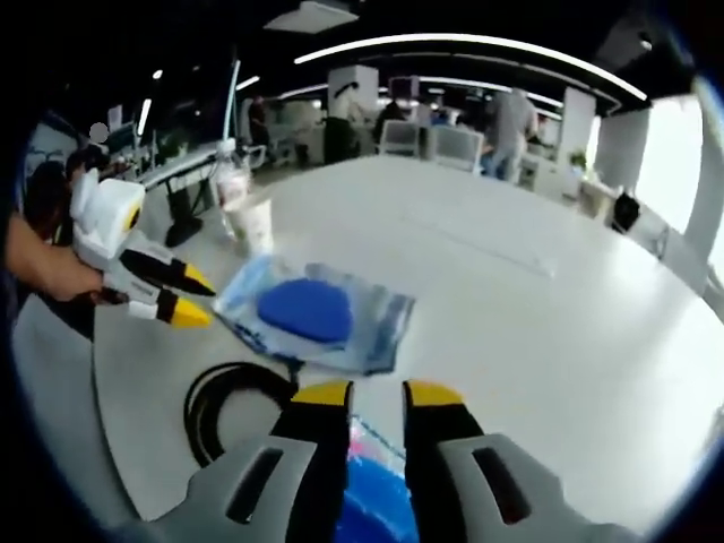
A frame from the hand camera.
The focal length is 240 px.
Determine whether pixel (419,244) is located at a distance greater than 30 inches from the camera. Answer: no
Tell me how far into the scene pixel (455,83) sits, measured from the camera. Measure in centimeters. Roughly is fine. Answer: Close to 365 centimeters.
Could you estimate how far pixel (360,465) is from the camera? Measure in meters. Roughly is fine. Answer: I'd say 0.12 meters.
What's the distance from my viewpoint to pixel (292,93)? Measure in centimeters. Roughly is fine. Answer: Its depth is about 413 centimeters.
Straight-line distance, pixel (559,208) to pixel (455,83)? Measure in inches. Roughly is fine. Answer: Somewhere around 198 inches.
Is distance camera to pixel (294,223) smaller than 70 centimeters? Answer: yes
